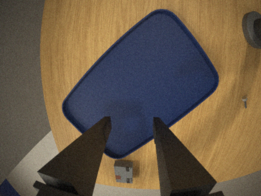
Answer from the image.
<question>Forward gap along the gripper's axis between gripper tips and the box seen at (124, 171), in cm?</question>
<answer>8.3 cm.</answer>
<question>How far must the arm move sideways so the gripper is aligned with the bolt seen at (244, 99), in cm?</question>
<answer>Right 25.0 cm.</answer>
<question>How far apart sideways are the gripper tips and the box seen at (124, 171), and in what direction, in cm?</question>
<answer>Left 3.5 cm.</answer>
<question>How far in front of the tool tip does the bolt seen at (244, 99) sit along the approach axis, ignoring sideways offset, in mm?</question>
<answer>92 mm.</answer>
